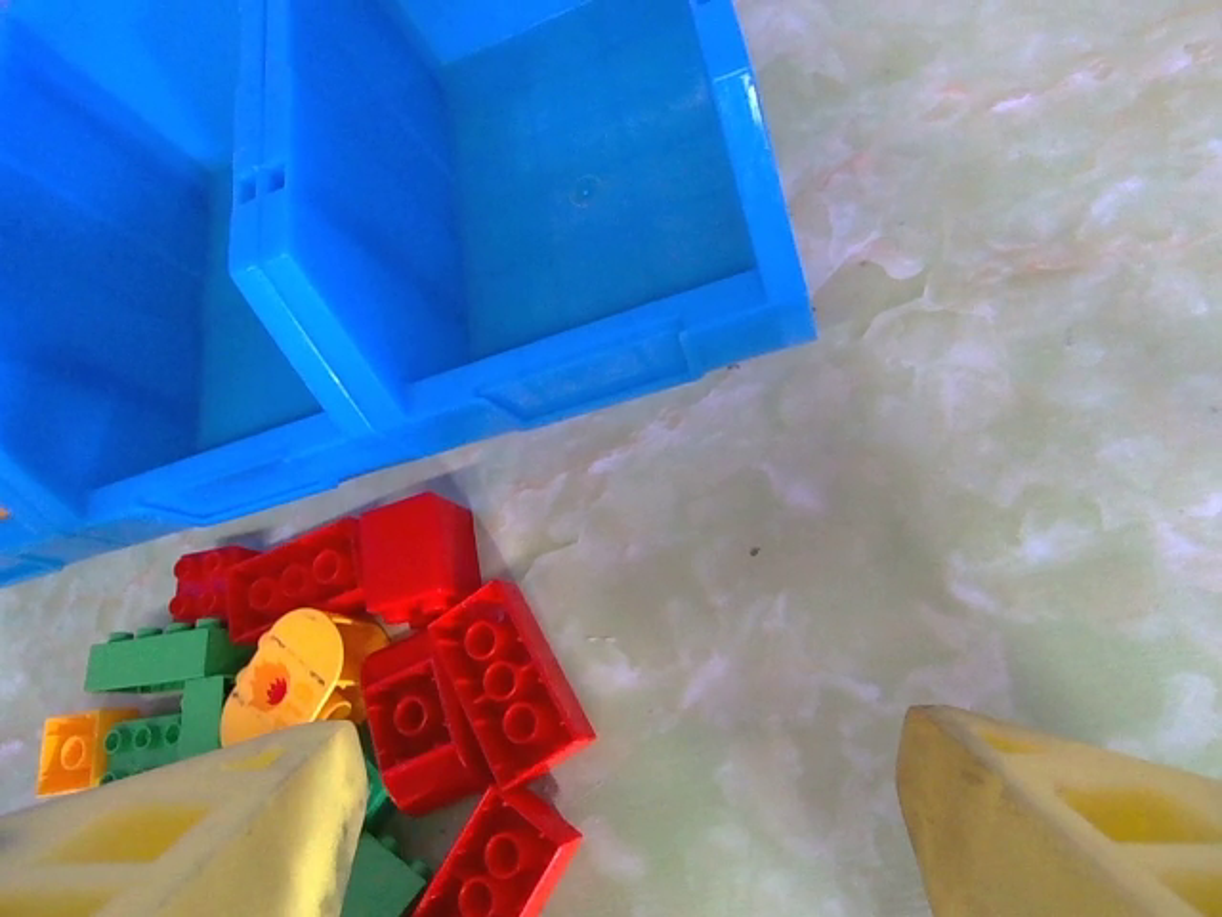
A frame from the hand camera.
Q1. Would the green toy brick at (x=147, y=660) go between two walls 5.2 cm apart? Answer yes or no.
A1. Yes.

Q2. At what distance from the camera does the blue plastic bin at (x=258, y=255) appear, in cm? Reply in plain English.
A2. 22.4 cm, roughly.

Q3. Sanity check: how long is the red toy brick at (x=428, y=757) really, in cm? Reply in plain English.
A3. Approximately 6.0 cm.

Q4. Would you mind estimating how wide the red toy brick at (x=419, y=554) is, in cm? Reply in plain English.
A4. 4.2 cm

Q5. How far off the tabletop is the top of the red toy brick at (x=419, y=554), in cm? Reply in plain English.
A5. Its top is 3.2 cm up.

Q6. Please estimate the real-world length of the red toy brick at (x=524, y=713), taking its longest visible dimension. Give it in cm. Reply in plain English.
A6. That's around 6.5 cm.

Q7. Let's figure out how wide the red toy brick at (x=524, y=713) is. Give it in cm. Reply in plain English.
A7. That'd be about 3.5 cm.

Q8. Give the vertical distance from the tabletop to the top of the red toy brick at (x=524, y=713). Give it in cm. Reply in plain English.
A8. It reaches 2.4 cm.

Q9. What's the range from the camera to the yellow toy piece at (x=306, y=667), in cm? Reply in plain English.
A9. I'd estimate 27.1 cm.

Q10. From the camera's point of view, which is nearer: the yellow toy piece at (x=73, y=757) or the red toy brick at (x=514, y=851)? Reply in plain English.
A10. the red toy brick

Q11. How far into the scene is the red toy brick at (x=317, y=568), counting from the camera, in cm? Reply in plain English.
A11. I'd estimate 29.5 cm.

